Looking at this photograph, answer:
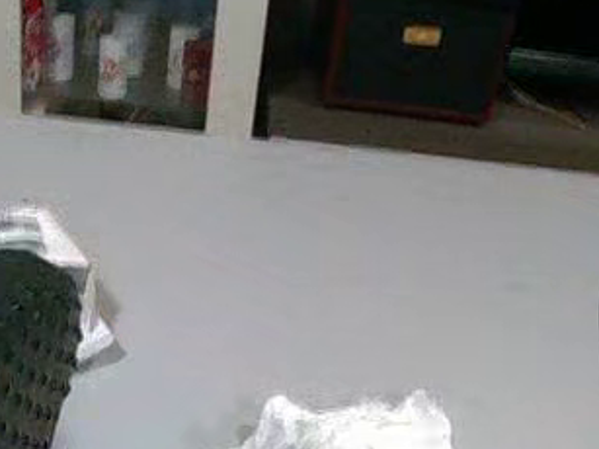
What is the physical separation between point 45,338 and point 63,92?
966mm

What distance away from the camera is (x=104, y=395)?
0.301 metres

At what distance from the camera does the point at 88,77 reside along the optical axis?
1.001m

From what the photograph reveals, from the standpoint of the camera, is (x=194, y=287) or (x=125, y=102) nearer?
(x=194, y=287)

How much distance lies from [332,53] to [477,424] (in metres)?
0.758

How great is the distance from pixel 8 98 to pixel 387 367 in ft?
2.456

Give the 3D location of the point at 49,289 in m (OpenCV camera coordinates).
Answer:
(-0.028, 0.007, 0.089)

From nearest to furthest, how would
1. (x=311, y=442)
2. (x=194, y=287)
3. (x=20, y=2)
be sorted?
(x=311, y=442) < (x=194, y=287) < (x=20, y=2)

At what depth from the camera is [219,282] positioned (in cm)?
38.9

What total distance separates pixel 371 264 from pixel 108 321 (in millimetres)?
151

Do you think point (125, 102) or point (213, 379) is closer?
point (213, 379)

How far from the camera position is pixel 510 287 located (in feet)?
1.414

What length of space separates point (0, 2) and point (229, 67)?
27.5cm

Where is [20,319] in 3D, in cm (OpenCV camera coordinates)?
(-2.9, 1.0, 8.2)

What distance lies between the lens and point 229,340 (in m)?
0.348

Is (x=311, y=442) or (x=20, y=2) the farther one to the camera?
(x=20, y=2)

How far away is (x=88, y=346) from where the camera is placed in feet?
1.033

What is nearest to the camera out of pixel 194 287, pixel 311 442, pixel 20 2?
pixel 311 442

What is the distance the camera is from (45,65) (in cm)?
98.2

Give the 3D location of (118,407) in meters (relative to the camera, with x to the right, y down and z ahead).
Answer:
(-0.069, 0.069, 0.297)

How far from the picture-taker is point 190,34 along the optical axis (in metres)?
0.996

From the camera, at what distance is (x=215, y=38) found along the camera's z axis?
0.951m

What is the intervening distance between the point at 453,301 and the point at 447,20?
2.227ft
